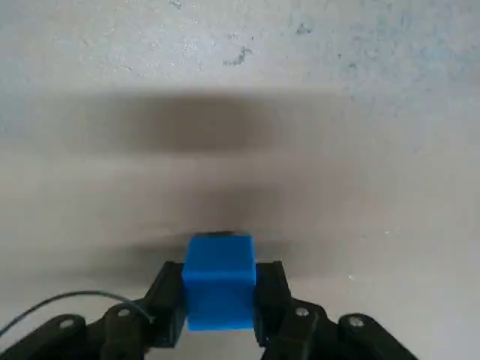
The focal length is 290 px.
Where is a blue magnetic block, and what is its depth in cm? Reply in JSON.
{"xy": [220, 283], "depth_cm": 12.5}
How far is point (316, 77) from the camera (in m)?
0.150
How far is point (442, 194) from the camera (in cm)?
18.3
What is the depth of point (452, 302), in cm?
21.6
